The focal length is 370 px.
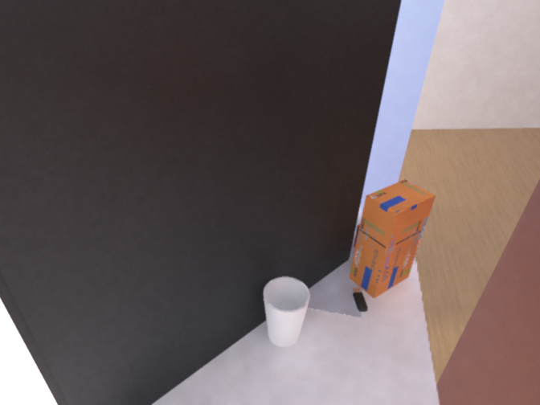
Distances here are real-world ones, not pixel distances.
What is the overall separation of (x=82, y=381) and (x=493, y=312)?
84.6 cm

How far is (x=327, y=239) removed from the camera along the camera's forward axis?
633mm

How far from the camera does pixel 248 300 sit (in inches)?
21.34

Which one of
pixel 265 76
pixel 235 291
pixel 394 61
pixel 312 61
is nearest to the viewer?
pixel 265 76

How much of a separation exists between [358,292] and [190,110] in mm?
460

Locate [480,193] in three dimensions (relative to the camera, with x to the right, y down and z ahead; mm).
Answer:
(1460, -63, 2595)

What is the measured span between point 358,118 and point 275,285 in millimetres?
276

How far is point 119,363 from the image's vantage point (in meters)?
0.41

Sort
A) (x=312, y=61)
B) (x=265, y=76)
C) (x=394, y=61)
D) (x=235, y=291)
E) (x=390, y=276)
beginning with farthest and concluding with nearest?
(x=394, y=61)
(x=390, y=276)
(x=235, y=291)
(x=312, y=61)
(x=265, y=76)

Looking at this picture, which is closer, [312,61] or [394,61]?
[312,61]

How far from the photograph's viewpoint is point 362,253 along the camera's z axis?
64.0 cm

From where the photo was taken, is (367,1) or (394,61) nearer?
(367,1)

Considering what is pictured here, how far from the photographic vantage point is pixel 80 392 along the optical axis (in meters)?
0.39

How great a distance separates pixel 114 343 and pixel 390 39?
510 mm

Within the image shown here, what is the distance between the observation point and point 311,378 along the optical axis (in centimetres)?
52.6

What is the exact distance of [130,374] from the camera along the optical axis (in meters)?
0.43

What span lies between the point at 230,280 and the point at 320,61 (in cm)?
29.3

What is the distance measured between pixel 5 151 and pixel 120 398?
1.075 feet

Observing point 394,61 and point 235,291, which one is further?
point 394,61

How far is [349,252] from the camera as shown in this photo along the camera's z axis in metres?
0.72

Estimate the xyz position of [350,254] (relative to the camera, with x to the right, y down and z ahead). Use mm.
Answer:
(162, 105, 749)

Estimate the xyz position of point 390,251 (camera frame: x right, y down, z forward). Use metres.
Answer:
(0.193, 0.080, 0.600)

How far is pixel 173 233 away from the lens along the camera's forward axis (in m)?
0.38
